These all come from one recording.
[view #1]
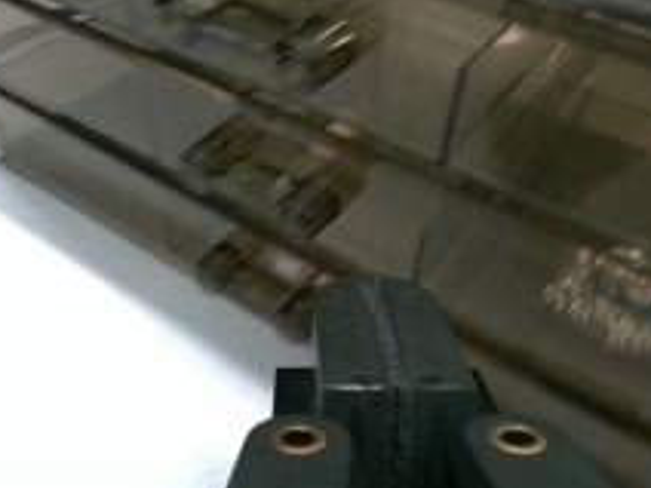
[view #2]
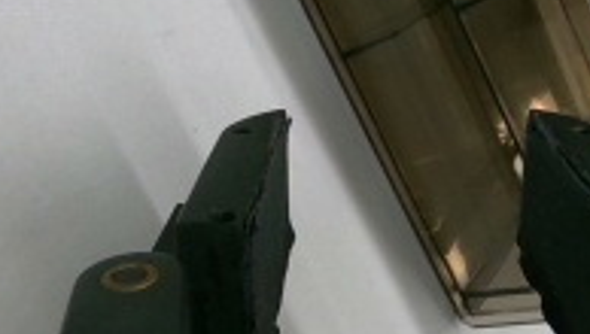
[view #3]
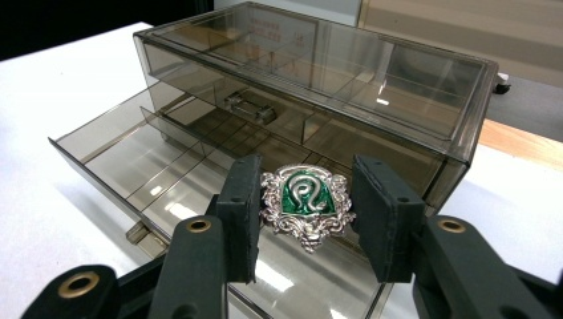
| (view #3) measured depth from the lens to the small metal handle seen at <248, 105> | 177 millimetres |
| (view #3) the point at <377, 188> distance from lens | 79 millimetres |
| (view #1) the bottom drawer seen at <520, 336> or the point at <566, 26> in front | the point at <566, 26> |
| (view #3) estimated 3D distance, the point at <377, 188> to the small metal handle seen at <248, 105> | 115 millimetres |
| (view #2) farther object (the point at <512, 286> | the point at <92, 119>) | the point at <512, 286> |
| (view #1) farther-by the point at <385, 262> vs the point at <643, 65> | 50 millimetres |
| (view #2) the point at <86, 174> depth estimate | 118 millimetres |
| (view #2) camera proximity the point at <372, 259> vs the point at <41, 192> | the point at <41, 192> |
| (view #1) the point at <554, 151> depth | 99 millimetres |
